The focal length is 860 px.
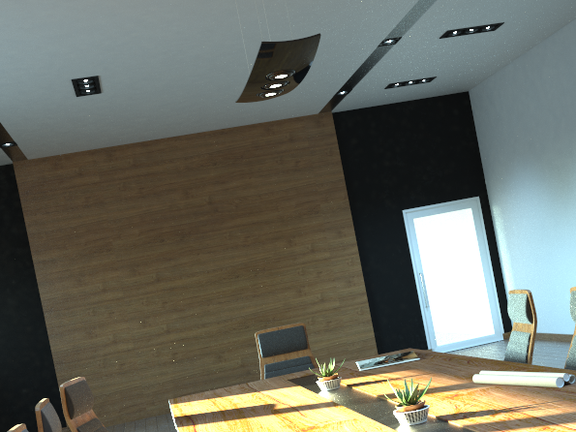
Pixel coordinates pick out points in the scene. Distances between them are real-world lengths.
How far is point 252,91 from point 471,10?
4.39 m

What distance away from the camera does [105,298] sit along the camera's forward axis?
1160 cm

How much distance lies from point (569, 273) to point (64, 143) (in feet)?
21.6

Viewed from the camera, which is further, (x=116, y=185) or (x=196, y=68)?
(x=116, y=185)

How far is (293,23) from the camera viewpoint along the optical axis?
7959mm

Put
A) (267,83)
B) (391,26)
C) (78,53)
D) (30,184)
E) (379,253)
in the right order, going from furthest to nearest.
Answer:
(379,253)
(30,184)
(391,26)
(78,53)
(267,83)

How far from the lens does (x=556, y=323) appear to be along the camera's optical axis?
11.3 meters

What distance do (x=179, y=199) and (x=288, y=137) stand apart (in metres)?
1.77

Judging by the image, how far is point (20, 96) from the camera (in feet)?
28.1

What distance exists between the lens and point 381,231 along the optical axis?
12463 millimetres

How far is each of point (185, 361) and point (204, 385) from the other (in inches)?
16.9

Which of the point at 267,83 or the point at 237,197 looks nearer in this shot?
the point at 267,83

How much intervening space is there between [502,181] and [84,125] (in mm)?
5793

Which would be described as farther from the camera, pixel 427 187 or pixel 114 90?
pixel 427 187

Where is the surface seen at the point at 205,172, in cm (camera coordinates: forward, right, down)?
(1203, -114, -59)

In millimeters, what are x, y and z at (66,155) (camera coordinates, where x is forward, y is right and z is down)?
(11735, -2978, -800)

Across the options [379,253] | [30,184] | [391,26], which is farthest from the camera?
[379,253]

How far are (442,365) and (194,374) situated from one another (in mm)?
7270

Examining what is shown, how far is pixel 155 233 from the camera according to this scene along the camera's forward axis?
11812 millimetres

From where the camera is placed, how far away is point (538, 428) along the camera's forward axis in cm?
279

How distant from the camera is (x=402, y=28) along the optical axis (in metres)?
8.84

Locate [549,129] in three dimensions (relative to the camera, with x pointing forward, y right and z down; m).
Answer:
(10.73, 3.23, -1.06)

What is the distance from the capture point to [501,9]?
8829 mm
